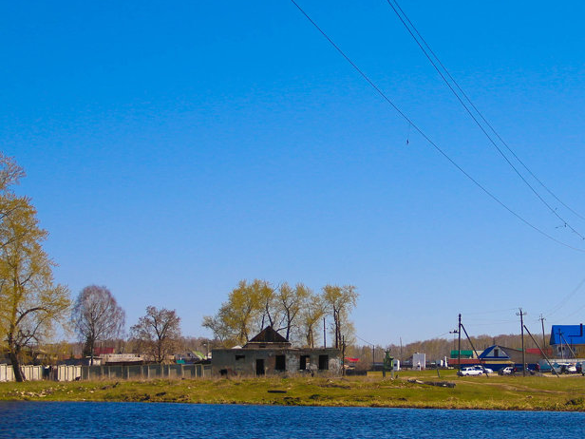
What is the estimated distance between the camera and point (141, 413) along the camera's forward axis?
7099 centimetres

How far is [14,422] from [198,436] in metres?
13.7

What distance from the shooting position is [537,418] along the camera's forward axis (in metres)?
66.0

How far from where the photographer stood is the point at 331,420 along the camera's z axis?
210 feet

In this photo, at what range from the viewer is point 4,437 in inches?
1899

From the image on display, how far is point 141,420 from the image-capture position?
64.0 m

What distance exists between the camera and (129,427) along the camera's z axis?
58.1 meters

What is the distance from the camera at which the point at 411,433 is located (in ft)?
178

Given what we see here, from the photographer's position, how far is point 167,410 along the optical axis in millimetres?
74397

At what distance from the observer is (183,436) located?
51.4 metres

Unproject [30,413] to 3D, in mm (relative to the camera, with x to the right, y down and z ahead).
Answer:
(-18096, 13488, 67334)

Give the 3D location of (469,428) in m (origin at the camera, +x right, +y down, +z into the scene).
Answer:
(10.89, 12.82, 58.36)

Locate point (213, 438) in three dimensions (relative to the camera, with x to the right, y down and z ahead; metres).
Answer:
(-4.15, 11.47, 50.33)
